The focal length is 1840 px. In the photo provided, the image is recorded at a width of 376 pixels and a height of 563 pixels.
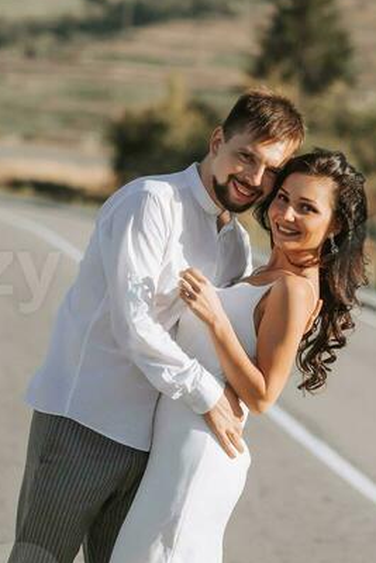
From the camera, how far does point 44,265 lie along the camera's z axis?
84.4ft

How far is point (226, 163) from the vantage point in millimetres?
4892

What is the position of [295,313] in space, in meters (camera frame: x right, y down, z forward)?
(0.29, 0.08, 4.89)

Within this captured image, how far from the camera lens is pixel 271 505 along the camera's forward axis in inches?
398

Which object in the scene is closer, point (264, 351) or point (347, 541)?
point (264, 351)

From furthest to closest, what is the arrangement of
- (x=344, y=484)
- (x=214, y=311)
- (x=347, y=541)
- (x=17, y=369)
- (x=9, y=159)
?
(x=9, y=159) → (x=17, y=369) → (x=344, y=484) → (x=347, y=541) → (x=214, y=311)

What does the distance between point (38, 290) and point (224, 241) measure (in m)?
17.4

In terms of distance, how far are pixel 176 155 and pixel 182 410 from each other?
151 feet

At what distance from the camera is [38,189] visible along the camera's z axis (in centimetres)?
5555

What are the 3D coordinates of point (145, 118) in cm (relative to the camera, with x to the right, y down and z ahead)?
(-122, -470, 5319)

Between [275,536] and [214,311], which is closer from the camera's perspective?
[214,311]

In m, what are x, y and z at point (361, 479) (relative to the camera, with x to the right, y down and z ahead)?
(1.05, 1.20, 11.11)

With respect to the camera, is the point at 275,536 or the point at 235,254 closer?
the point at 235,254

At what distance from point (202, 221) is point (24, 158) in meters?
72.5

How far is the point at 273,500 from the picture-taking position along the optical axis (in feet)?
33.8

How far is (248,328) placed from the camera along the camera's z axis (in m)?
4.98

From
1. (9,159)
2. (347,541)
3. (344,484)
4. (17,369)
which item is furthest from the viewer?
(9,159)

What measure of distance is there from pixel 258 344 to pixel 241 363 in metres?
0.11

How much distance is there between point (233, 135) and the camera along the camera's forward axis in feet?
16.0

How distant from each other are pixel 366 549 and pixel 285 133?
4553mm

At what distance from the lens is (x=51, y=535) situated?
4975 millimetres

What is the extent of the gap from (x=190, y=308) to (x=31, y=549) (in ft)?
2.61

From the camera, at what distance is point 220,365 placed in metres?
4.93
